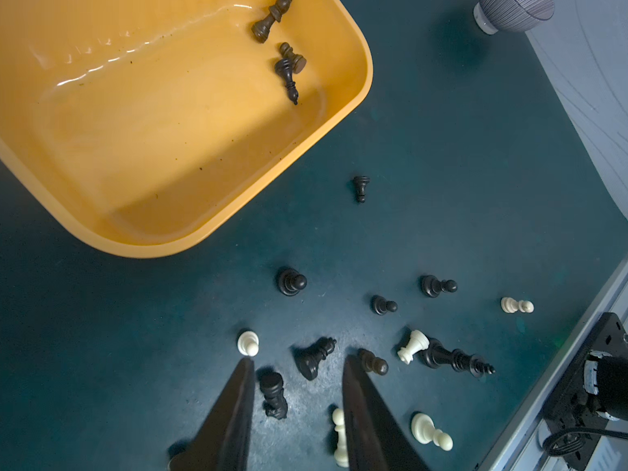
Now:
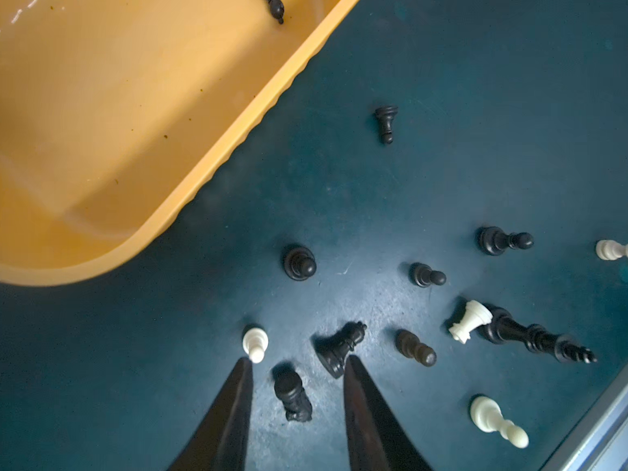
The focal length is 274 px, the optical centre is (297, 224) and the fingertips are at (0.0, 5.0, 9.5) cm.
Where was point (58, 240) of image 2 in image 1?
[107, 232]
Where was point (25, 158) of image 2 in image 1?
[86, 163]
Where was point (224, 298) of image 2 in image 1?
[227, 303]
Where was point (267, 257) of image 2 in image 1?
[265, 274]
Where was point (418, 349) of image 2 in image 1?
[375, 362]
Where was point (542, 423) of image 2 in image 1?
[465, 444]
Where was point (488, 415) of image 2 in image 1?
[424, 426]
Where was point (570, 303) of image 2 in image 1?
[484, 343]
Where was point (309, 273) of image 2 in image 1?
[300, 288]
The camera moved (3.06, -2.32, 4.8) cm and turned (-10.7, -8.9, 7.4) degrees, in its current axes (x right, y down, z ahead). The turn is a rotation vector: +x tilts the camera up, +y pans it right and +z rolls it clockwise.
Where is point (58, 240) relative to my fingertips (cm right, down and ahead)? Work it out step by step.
Same point in image 1: (107, 232)
Lens distortion: small
With the camera's turn undone = (107, 232) rotated by (10.7, 8.9, -7.4) degrees = (163, 202)
Disparity in x = 163 − 58 = 105 px
Pixels from centre = 163 − 297 = -134 px
Depth = (focal length × move right − pixels from centre × move ahead) ÷ disparity = (274 × 3.06 − (-134) × 4.8) ÷ 105 = (838.44 − (-643.2)) ÷ 105 = 1481.64 ÷ 105 = 14.1 cm
Right of the camera = (x − centre x) × depth ÷ focal length = (58 − 297) × 14.1 ÷ 274 = -12.3 cm
Down from the camera = (y − centre y) × depth ÷ focal length = (240 − 224) × 14.1 ÷ 274 = 0.8 cm
From the fingertips = (right, down, depth) − fingertips = (-12.3, 0.8, 14.1) − (0.0, 5.0, 9.5) = (-12.3, -4.2, 4.6) cm
Between the fingers? no
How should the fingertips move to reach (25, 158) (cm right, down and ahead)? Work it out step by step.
Same point in image 1: (86, 163)
Lens distortion: small
With the camera's turn undone = (86, 163) rotated by (10.7, 8.9, -7.4) degrees = (130, 140)
Disparity in x = 130 − 25 = 105 px
Pixels from centre = 130 − 297 = -167 px
Depth = (focal length × move right − pixels from centre × move ahead) ÷ disparity = (274 × 3.06 − (-167) × 4.8) ÷ 105 = (838.44 − (-801.6)) ÷ 105 = 1640.04 ÷ 105 = 15.6 cm
Right of the camera ≈ -15.6 cm
Down from the camera ≈ -3.5 cm
From the fingertips = (right, down, depth) − fingertips = (-15.6, -3.5, 15.6) − (0.0, 5.0, 9.5) = (-15.6, -8.5, 6.1) cm
Between the fingers? no
